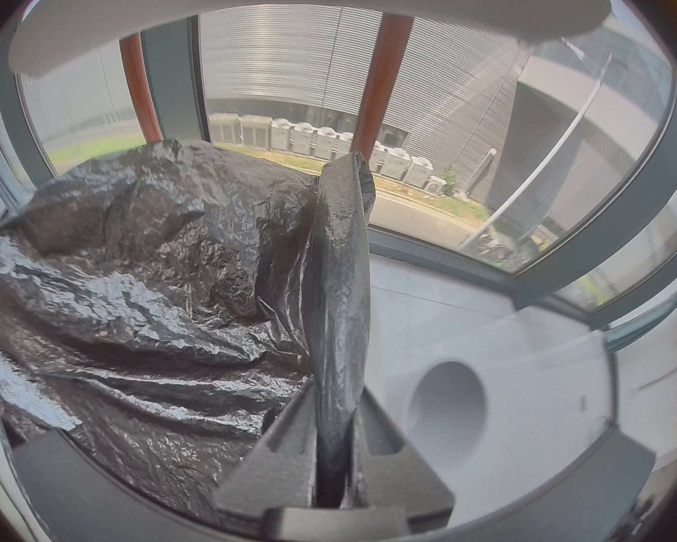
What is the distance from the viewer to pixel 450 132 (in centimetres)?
41.0

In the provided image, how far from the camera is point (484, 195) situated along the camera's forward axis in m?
0.539

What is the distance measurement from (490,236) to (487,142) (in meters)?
0.381

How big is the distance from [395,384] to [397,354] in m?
0.091

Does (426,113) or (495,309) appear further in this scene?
(495,309)

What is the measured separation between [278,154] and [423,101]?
40.6 centimetres

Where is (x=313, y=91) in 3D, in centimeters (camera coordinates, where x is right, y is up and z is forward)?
(-5.4, 41.9, 37.3)

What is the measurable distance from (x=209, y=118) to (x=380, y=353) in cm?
84.0

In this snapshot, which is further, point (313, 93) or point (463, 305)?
point (463, 305)

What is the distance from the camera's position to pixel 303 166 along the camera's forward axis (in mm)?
550

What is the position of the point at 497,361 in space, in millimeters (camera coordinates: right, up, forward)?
(639, -356, 637)

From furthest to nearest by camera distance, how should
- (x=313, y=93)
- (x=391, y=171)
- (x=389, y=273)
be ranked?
(x=389, y=273) → (x=391, y=171) → (x=313, y=93)

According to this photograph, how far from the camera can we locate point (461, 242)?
72.5 cm

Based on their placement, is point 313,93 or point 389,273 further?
point 389,273

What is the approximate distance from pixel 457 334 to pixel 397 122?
2.288 ft

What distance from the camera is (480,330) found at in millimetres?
688

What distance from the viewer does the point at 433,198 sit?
1.925 ft

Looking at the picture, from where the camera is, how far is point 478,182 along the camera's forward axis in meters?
0.509

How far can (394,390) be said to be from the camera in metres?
0.513

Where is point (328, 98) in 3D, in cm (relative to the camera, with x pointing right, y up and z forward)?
(-1.9, 40.6, 38.5)

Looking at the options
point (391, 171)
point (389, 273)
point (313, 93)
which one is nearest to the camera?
point (313, 93)

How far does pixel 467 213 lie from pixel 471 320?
16.02 inches

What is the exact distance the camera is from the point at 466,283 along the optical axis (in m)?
0.785
